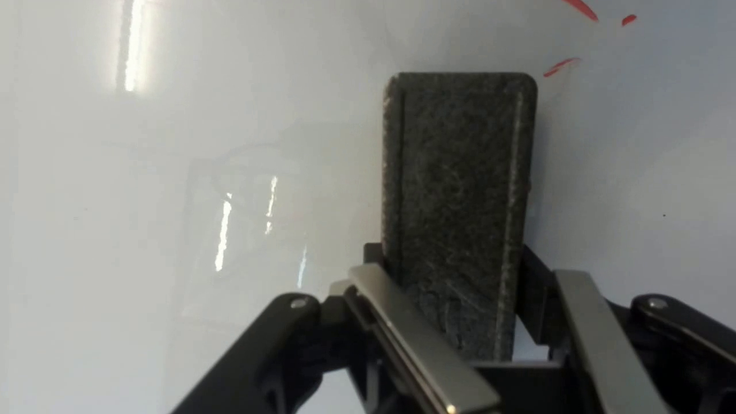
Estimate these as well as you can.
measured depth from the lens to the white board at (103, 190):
179 mm
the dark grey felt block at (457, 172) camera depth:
143 mm
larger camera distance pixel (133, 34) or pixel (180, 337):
pixel (180, 337)
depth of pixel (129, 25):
165 mm
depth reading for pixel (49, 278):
187 mm
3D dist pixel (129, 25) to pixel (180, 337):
133 mm
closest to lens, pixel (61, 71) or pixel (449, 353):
pixel (449, 353)
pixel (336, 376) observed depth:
191 mm
